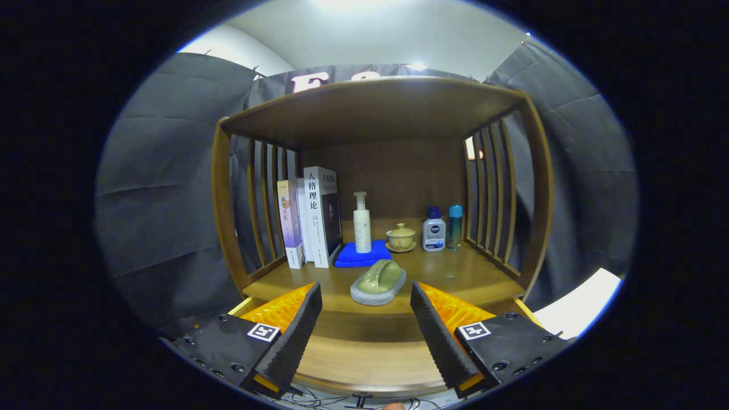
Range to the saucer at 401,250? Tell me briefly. Depth: 479 mm.
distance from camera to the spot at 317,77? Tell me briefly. Somewhere near 989 mm.
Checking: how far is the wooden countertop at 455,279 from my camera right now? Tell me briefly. 319 mm, roughly.
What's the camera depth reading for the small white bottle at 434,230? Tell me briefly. The small white bottle at 434,230 sits about 468 mm away.
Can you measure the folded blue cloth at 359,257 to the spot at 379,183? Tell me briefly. That's roughly 261 mm.
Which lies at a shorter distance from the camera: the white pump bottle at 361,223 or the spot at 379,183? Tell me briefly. The white pump bottle at 361,223 sits closer.
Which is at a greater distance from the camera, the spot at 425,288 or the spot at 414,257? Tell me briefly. I think the spot at 414,257.
